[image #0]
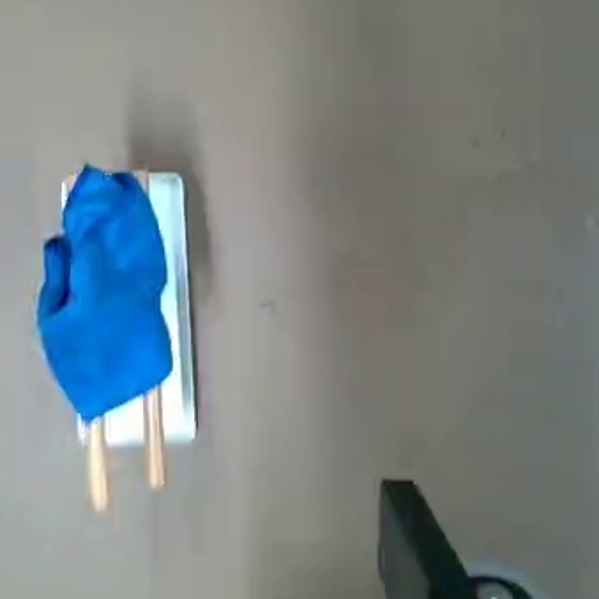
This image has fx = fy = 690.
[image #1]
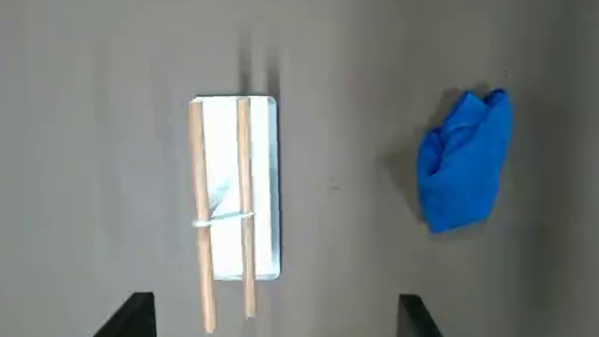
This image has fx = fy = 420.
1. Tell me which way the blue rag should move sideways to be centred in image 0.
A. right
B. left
A. right
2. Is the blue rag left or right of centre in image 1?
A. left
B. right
B. right
